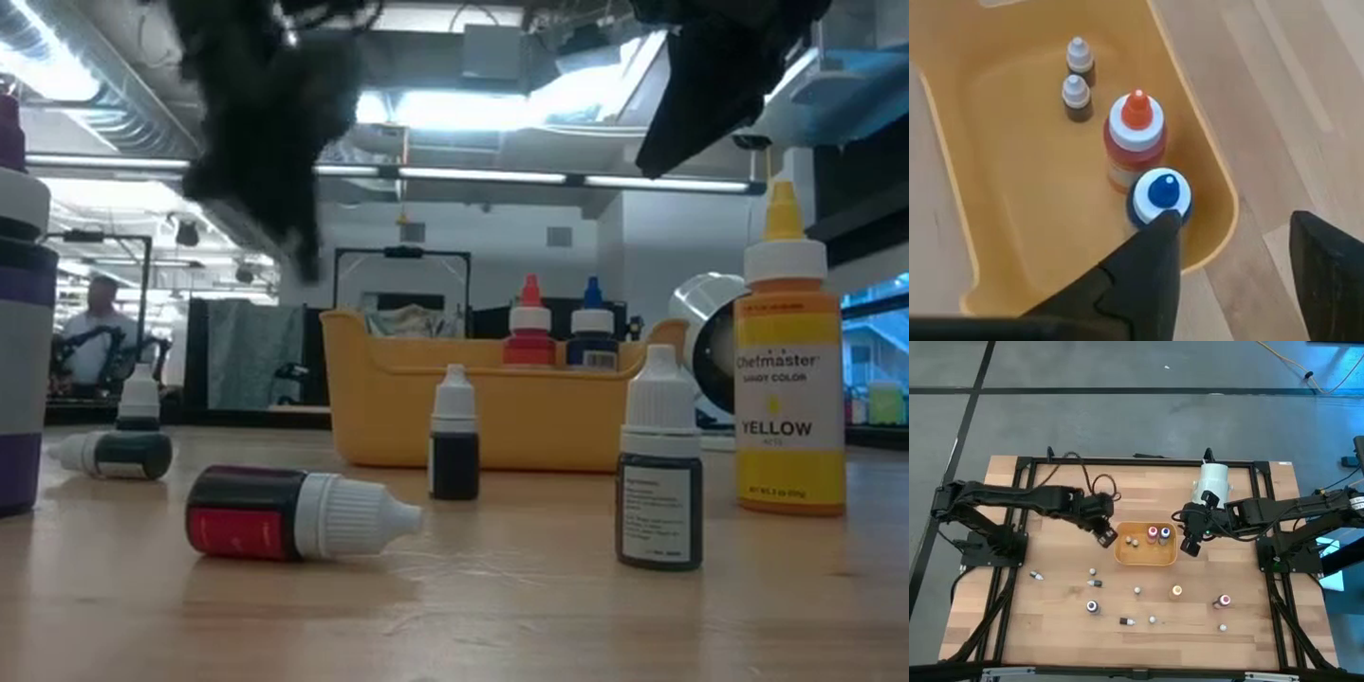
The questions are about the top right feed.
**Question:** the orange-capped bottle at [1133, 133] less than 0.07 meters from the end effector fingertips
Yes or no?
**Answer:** No

